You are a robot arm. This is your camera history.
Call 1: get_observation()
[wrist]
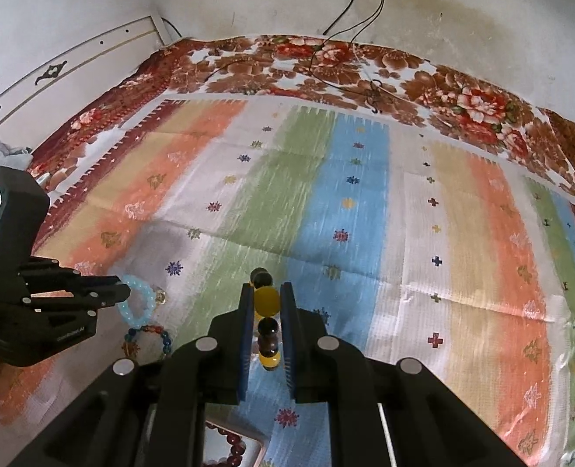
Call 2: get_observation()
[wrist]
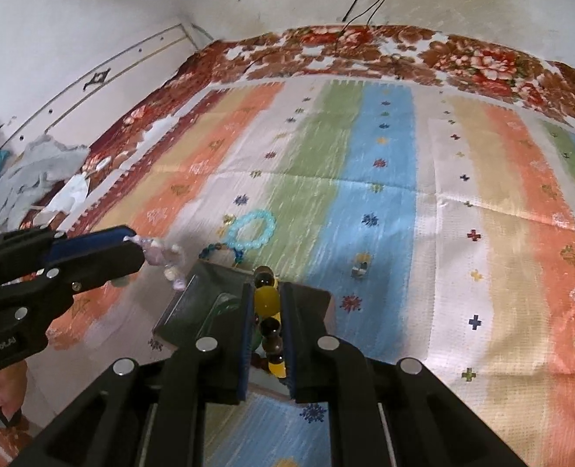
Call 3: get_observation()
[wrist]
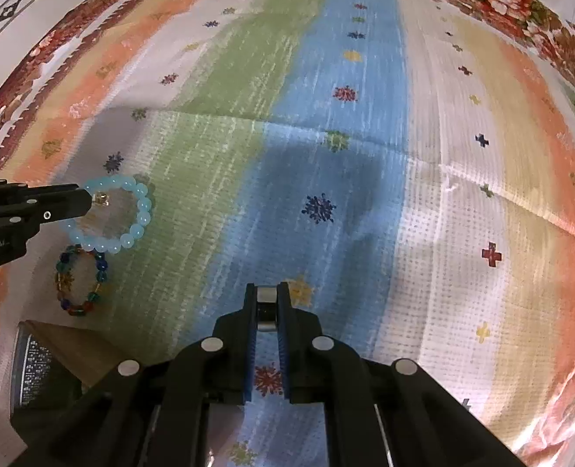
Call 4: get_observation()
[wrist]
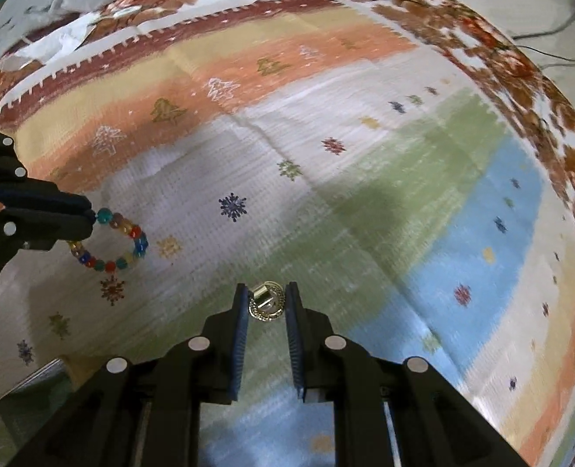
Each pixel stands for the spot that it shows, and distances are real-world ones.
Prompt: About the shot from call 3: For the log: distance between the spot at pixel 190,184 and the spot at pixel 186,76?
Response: About 14.2 cm

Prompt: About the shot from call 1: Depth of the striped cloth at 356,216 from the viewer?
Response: About 38.4 cm

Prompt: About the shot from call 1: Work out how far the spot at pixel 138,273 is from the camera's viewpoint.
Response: About 31.8 cm

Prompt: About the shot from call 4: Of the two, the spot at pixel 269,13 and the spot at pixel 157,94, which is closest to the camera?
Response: The spot at pixel 157,94

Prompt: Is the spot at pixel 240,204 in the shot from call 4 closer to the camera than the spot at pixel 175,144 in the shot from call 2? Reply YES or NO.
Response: YES

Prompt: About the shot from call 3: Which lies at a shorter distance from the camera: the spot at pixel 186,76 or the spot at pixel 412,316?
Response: The spot at pixel 412,316

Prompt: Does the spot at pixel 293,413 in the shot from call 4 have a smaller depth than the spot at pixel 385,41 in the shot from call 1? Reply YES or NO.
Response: YES

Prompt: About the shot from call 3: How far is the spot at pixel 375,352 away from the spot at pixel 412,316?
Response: About 3.5 cm

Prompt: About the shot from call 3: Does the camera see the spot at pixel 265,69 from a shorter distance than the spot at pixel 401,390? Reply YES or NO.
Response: NO

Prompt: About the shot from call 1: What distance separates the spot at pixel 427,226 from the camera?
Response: About 37.3 cm

